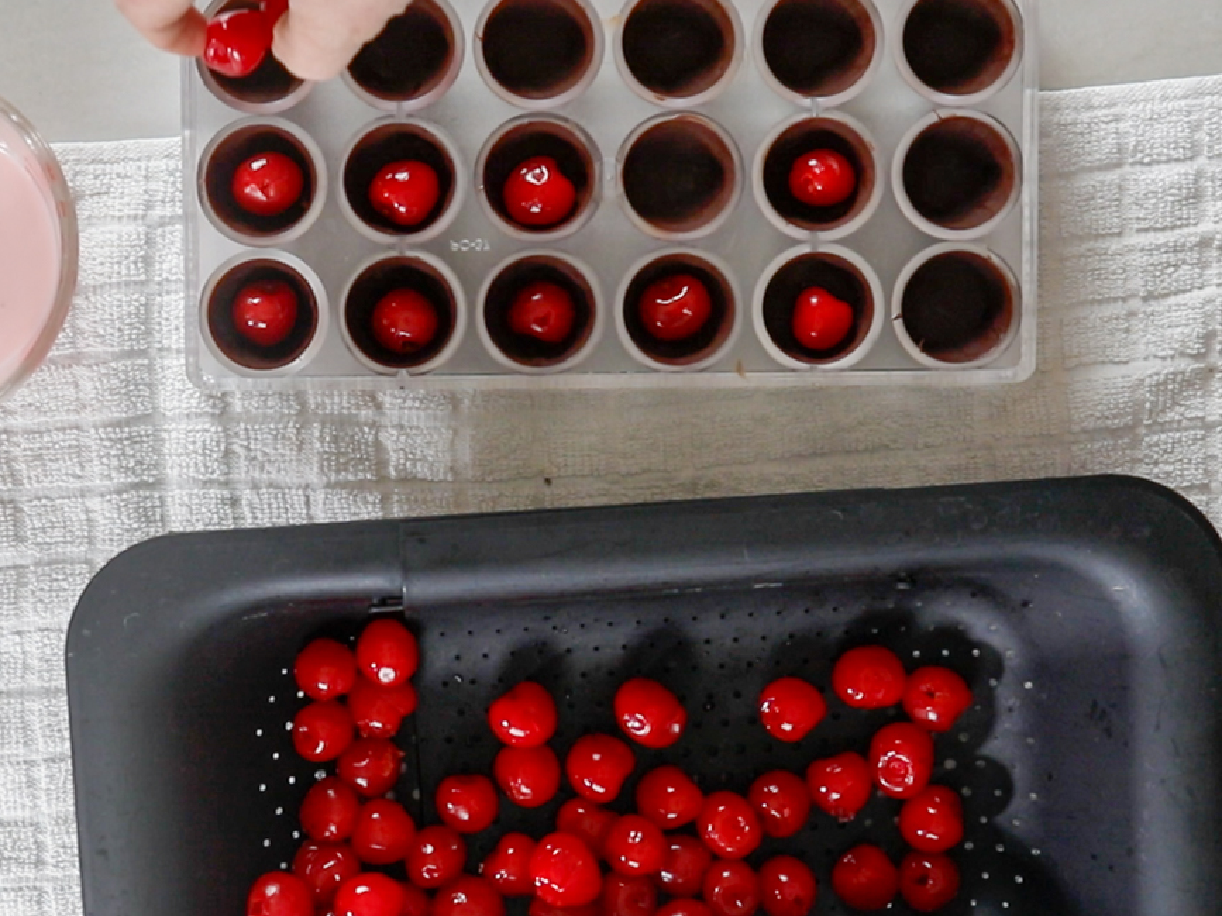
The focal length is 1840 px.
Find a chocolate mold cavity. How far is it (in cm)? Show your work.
Position in the image: (806, 144)
Endpoints: (777, 226), (859, 123)
Apparent span = √((859 − 777)² + (226 − 123)²) = 132 px
Actual span ≈ 4.2 cm
Depth = focal length × actual span ÷ apparent span = 1840 × 4.2 ÷ 132 = 58.5 cm
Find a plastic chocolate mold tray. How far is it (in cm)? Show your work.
Position in the image: (644, 176)
Endpoints: (190, 210), (1029, 150)
Apparent span = √((1029 − 190)² + (210 − 150)²) = 841 px
Actual span ≈ 26.9 cm
Depth = focal length × actual span ÷ apparent span = 1840 × 26.9 ÷ 841 = 58.9 cm
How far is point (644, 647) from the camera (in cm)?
59.8
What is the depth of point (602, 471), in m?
0.622
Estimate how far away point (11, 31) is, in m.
0.623
